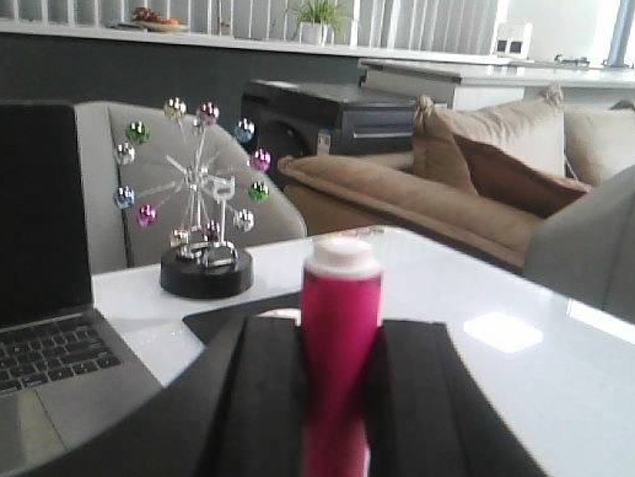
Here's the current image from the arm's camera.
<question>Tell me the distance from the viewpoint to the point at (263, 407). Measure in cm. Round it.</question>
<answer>~9 cm.</answer>
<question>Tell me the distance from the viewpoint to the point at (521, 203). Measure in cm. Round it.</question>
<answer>~138 cm.</answer>
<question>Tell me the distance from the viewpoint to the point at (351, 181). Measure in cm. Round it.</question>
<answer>~158 cm.</answer>
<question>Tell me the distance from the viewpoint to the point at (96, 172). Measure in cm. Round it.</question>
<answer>~86 cm.</answer>
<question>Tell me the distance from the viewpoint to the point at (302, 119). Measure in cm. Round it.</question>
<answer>~201 cm.</answer>
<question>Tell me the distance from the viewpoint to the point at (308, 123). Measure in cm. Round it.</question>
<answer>~198 cm.</answer>
